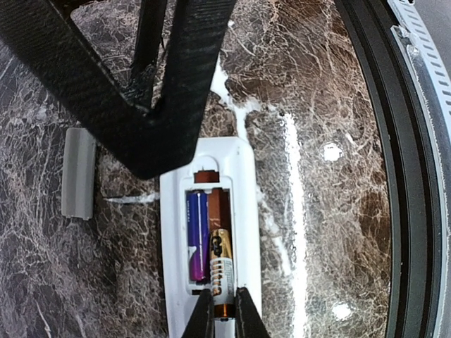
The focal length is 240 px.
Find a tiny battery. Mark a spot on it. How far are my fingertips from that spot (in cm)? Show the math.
Where the fingertips would meet: pixel (225, 297), depth ≈ 9.2 cm
Tiny battery: pixel (196, 198), depth ≈ 11.4 cm
Forward = object depth - fingertip depth = 11.4 - 9.2 = 2.2 cm
Right of the fingertips ≈ -1.4 cm
Down from the fingertips ≈ -4.0 cm
Straight-line distance = √(forward² + right² + down²) = √(2.2² + (-1.4)² + (-4.0)²) = 4.8 cm
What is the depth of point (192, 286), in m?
0.10
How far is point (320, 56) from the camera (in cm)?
15.5
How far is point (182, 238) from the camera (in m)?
0.11
